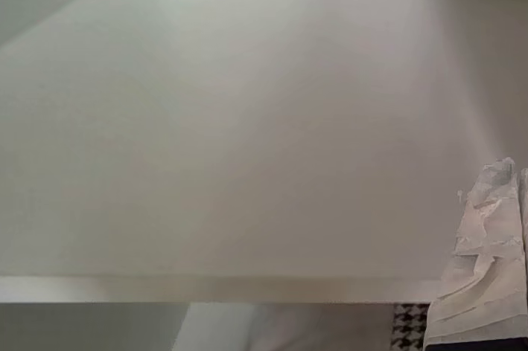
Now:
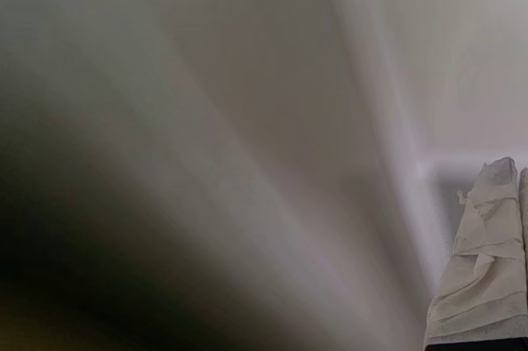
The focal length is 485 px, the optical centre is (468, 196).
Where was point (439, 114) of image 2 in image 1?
out of view
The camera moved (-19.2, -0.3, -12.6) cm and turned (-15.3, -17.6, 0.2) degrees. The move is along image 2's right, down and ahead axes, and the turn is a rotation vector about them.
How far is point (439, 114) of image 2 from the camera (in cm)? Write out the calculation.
In image 1: out of view, so can't triangulate
Depth by eye ≈ 42.6 cm
